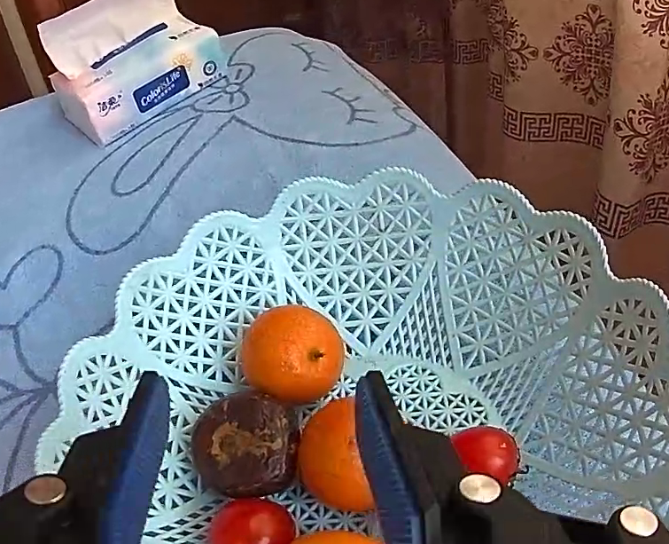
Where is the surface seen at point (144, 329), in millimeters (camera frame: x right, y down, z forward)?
(-74, 23, 204)

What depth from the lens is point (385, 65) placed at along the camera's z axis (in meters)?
1.039

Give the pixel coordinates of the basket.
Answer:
(574, 291)

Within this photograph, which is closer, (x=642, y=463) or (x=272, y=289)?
(x=642, y=463)

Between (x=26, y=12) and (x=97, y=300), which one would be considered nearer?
(x=97, y=300)

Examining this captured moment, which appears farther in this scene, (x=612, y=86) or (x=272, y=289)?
(x=612, y=86)

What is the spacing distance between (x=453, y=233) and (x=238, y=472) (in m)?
0.129

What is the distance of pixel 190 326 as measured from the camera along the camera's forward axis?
21.7 centimetres

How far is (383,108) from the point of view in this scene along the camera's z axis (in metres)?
0.380

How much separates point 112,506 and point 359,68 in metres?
0.439

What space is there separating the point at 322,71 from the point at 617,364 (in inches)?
13.26

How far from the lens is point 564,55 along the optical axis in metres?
0.673

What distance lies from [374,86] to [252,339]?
0.916 ft

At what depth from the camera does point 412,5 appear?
3.075 feet

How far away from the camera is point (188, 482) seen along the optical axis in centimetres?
18.7

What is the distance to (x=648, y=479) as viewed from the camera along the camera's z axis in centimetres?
14.4

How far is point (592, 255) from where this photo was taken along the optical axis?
0.626 feet

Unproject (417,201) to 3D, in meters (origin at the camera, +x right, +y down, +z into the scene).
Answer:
(0.036, -0.029, 0.230)
